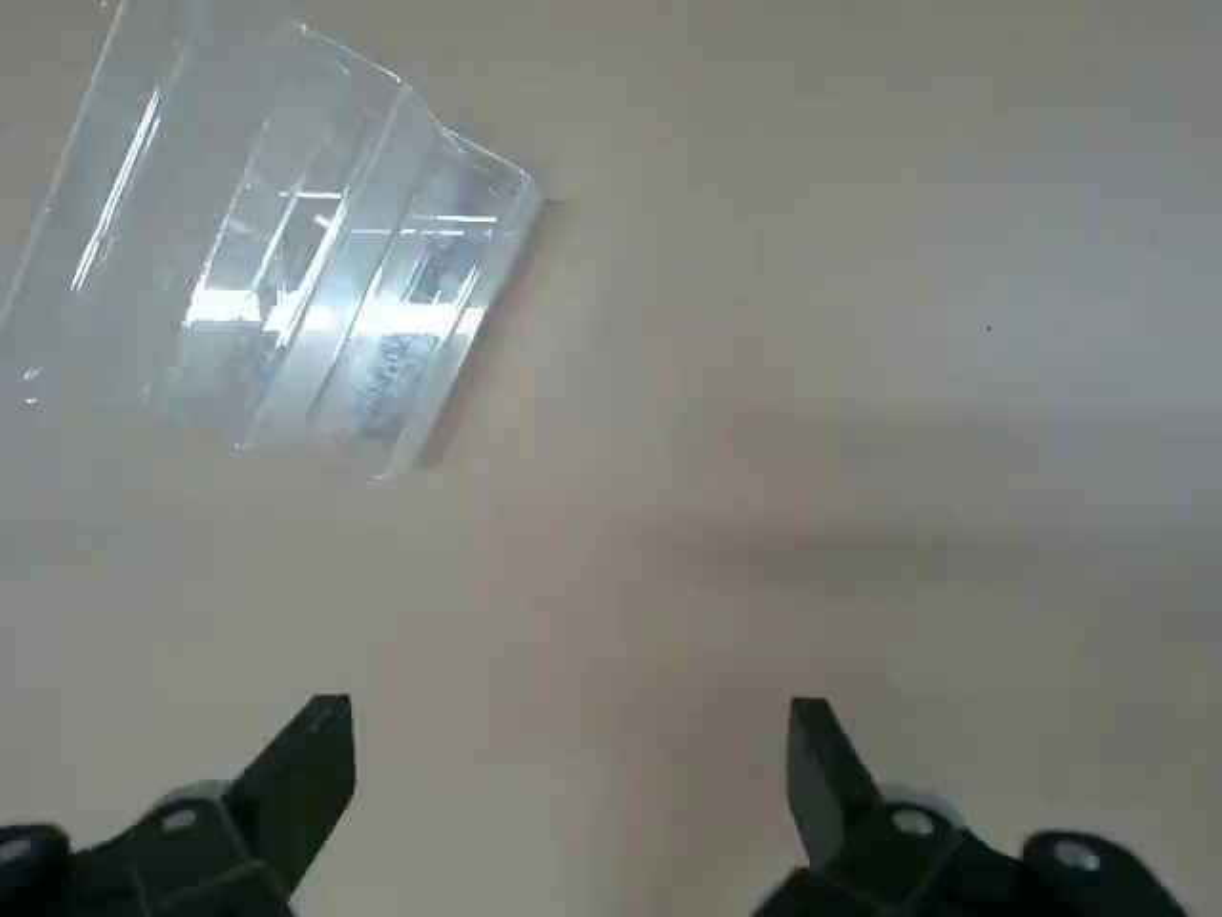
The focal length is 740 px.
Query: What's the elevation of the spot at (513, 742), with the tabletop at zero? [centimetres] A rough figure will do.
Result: Roughly 0 centimeters.
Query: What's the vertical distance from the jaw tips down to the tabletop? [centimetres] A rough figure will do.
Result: Roughly 41 centimeters.
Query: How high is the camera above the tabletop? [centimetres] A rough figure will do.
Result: Roughly 56 centimeters.
